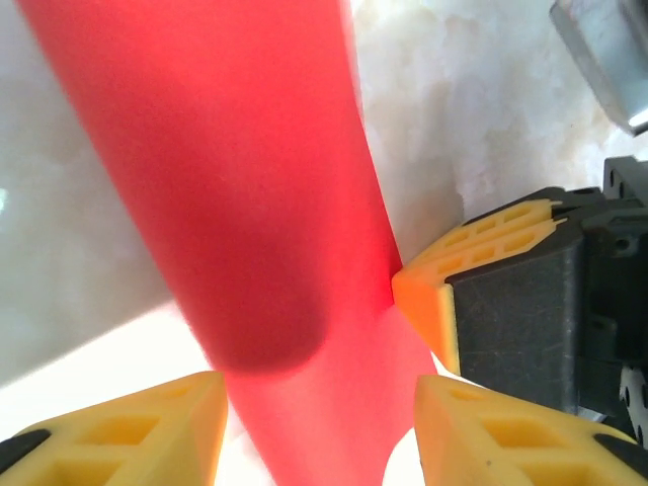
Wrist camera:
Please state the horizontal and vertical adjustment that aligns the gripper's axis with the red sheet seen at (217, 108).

Left by 0.030 m; up by 0.058 m

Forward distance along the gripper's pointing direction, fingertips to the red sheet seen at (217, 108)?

0.049 m

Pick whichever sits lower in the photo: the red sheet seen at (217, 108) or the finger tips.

The finger tips

